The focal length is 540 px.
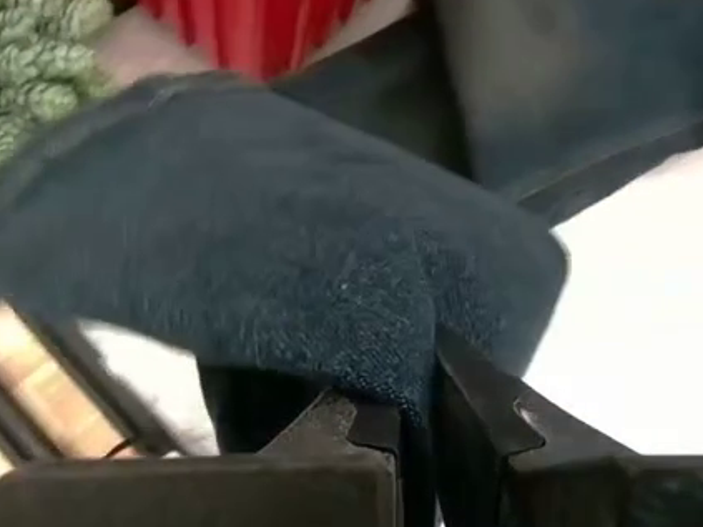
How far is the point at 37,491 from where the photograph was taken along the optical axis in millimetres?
36

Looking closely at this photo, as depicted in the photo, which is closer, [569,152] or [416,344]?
[416,344]

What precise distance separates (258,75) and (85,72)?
11.4cm

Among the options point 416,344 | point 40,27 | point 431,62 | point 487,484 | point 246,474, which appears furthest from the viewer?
point 431,62

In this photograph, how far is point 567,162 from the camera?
0.376 meters

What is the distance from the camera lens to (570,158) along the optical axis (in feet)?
1.234

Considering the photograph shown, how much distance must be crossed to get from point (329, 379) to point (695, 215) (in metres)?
0.507

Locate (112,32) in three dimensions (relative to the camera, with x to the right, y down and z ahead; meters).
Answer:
(-0.182, -0.175, 0.407)

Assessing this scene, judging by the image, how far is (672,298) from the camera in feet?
1.481

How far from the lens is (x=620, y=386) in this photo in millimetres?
422

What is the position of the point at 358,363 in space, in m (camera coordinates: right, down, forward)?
(0.001, 0.016, 0.085)

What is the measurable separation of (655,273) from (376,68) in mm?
293

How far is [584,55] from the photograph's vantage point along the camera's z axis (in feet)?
1.236

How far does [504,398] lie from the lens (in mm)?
71

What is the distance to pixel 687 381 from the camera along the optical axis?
1.429 ft

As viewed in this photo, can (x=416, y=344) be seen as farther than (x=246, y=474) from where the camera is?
Yes

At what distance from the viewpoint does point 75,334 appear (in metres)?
0.347

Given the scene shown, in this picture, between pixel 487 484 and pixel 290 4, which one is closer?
pixel 487 484

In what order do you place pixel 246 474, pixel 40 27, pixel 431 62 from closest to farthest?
pixel 246 474
pixel 40 27
pixel 431 62

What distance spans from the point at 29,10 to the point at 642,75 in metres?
0.398

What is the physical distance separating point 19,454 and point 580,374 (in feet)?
1.277

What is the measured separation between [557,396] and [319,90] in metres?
0.289

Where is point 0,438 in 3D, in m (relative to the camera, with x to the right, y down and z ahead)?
(-0.207, 0.103, 0.321)
